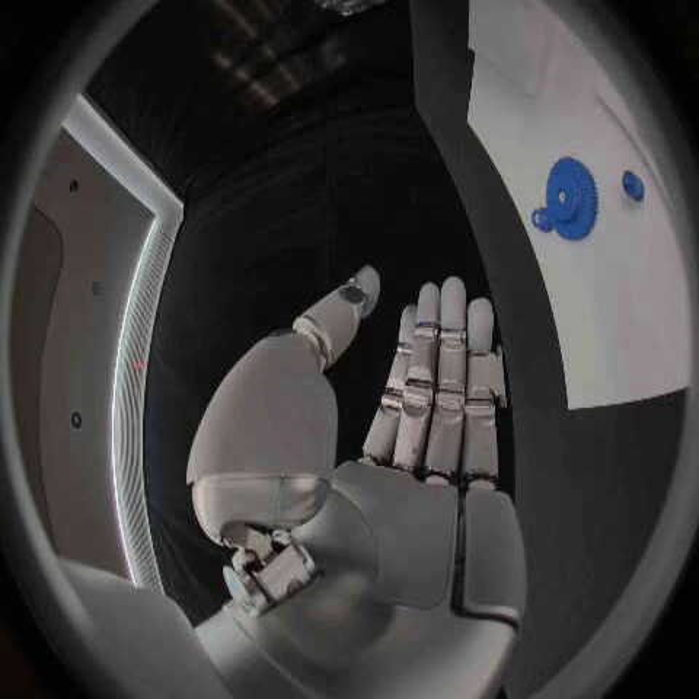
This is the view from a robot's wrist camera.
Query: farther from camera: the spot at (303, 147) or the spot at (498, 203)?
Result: the spot at (303, 147)
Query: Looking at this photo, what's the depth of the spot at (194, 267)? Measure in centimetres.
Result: 96.3 cm
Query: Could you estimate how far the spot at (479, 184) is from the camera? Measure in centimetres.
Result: 28.0 cm
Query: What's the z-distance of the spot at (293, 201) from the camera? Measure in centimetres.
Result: 81.1 cm
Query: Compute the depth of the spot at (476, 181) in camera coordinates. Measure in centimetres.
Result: 28.7 cm
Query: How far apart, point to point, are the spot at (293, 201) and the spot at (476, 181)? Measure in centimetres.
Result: 79.3 cm
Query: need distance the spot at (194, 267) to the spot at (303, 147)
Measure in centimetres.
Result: 86.1 cm
